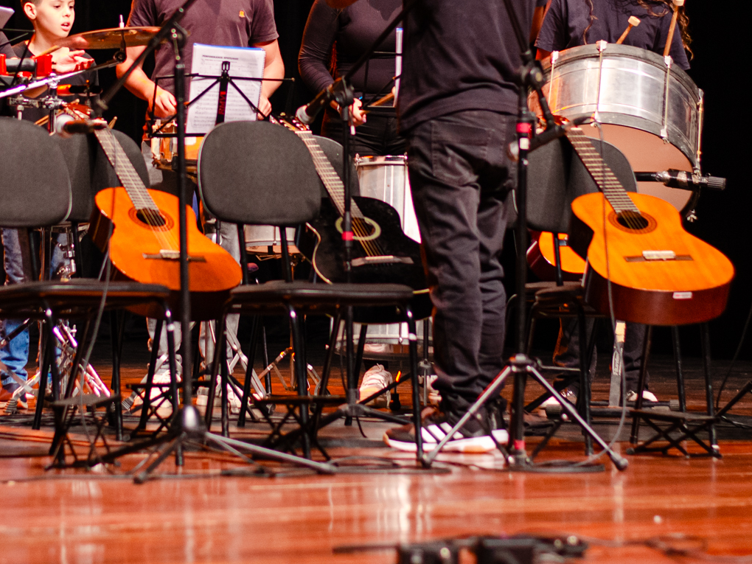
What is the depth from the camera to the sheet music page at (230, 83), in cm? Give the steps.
Opposite edges: (201, 44), (201, 135)
Physical size across the line of sight ≈ 29.1 cm
Size in pixels = 135 - 44 = 91 px
Focal length ≈ 2950 px
Distance from the camera = focal length * physical size / size in pixels = 2950 * 29.1 / 91 = 943.4 cm
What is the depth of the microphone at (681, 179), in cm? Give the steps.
Opposite edges: (636, 176), (727, 183)
Physical size across the line of sight ≈ 29.3 cm
Size in pixels = sqrt((727 - 636)^2 + (183 - 176)^2) = 91 px
Distance from the camera = focal length * physical size / size in pixels = 2950 * 29.3 / 91 = 949.8 cm
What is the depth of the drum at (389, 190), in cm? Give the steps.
Opposite edges: (399, 155), (415, 240)
Physical size across the line of sight ≈ 30.1 cm
Size in pixels = sqrt((415 - 399)^2 + (240 - 155)^2) = 86 px
Distance from the camera = focal length * physical size / size in pixels = 2950 * 30.1 / 86 = 1032.5 cm
